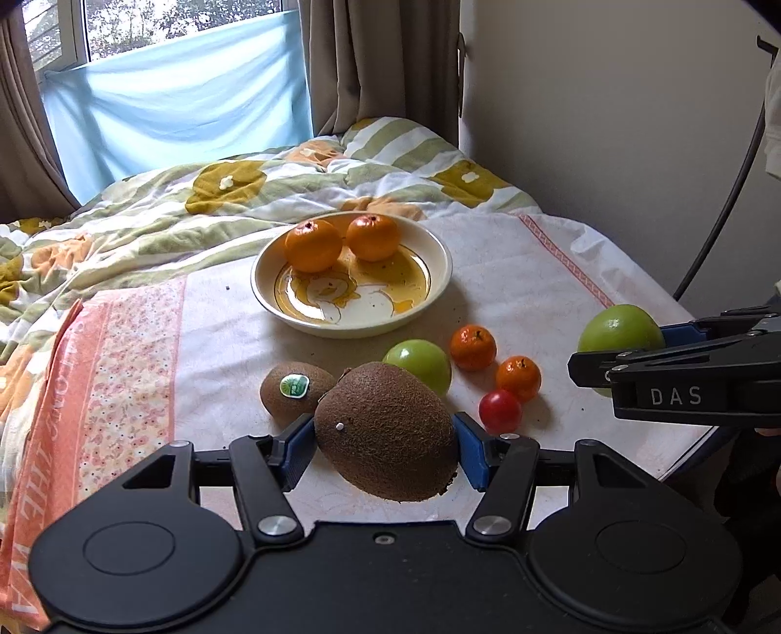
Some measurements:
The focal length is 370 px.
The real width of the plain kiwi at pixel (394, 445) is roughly 5.7 cm.
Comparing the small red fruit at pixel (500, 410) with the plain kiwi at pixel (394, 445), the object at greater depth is the small red fruit.
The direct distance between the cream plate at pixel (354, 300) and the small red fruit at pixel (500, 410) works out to 17.8 cm.
